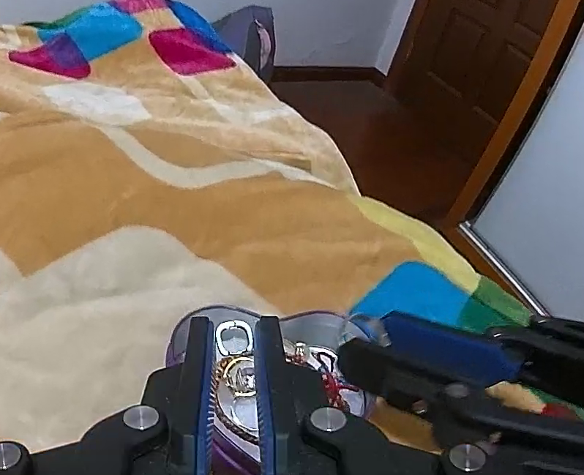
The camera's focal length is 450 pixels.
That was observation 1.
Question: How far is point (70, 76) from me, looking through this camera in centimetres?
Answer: approximately 56.2 cm

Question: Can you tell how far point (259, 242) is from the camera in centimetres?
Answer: approximately 29.5 cm

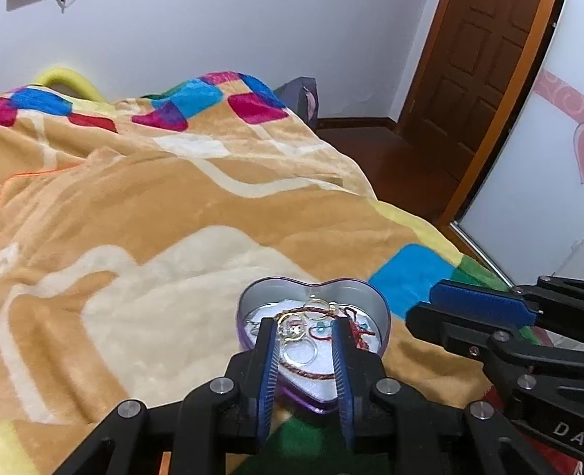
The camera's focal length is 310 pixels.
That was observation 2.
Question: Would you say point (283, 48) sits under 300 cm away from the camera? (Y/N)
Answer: Y

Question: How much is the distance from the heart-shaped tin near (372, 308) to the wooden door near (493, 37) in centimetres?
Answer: approximately 188.1 cm

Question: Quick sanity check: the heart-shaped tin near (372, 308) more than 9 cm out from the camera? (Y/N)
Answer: Y

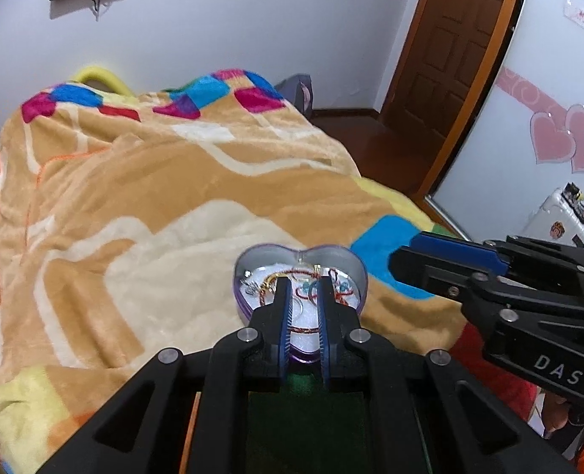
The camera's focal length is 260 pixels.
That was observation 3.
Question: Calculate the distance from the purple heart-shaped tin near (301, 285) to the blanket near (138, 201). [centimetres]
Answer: approximately 18.0 cm

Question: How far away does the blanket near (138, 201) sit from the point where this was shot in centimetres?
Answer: approximately 22.8 cm

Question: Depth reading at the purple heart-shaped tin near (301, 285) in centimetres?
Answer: approximately 19.3 cm

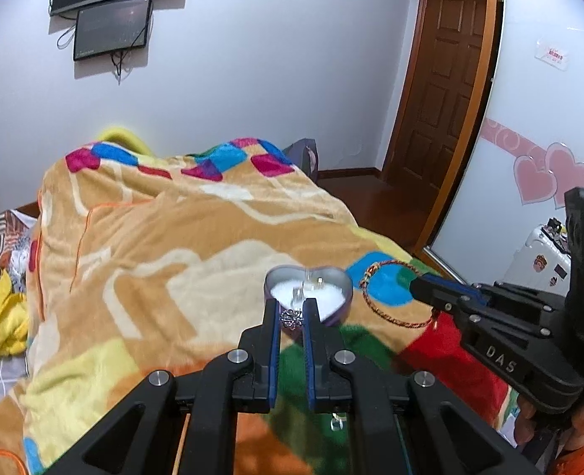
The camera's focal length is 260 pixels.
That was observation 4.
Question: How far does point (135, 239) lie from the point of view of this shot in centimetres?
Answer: approximately 33.2 cm

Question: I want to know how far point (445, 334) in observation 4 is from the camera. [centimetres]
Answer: approximately 25.4 cm

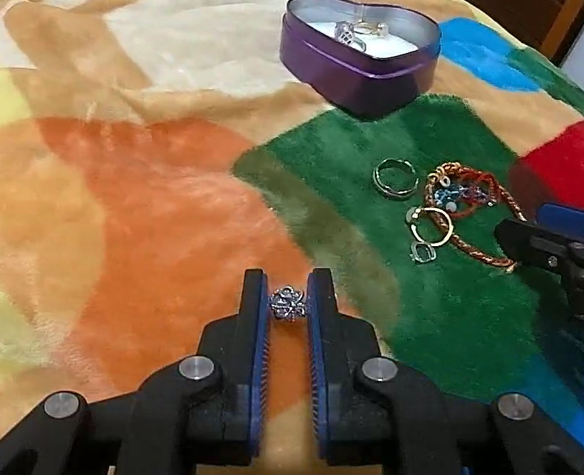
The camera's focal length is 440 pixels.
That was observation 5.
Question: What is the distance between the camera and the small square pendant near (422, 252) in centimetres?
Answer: approximately 18.2 cm

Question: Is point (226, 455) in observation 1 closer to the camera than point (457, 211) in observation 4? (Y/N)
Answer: Y

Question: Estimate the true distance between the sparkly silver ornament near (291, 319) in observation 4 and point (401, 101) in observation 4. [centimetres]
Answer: approximately 216.1 cm

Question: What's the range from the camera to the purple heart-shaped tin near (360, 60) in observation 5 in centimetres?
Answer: approximately 20.8 cm

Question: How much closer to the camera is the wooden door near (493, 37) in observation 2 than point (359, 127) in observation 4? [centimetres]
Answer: 71.7 cm

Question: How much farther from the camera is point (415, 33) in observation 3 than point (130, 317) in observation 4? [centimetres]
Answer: 108.9 cm

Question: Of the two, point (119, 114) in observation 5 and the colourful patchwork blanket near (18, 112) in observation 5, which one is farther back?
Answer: point (119, 114) in observation 5

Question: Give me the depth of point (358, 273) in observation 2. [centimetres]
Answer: approximately 25.9 cm

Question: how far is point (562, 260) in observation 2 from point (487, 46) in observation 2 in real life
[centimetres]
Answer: approximately 127.2 cm

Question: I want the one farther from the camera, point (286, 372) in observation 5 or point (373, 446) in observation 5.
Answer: point (286, 372) in observation 5

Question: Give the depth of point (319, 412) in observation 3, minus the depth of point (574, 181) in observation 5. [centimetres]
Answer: -7.8 cm

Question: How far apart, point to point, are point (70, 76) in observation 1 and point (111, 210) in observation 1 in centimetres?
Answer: approximately 42.2 cm

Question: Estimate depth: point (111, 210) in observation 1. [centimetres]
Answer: approximately 26.3 cm

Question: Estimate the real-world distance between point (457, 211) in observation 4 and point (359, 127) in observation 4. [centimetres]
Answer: approximately 114.8 cm

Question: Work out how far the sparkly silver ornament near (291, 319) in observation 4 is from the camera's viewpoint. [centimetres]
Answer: approximately 25.7 cm

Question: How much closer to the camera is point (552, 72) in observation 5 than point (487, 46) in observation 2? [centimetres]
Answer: 92.2 cm

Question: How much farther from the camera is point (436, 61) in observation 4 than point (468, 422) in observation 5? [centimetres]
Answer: 130.4 cm

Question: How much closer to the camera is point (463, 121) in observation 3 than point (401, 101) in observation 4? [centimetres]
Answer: 94.8 cm

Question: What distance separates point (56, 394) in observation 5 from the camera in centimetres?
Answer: approximately 7.1 cm

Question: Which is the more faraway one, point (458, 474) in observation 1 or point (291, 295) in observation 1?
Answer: point (291, 295) in observation 1

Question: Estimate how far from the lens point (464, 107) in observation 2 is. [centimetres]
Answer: approximately 153.3 cm

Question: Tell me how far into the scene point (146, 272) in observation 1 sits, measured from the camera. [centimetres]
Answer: approximately 25.2 cm

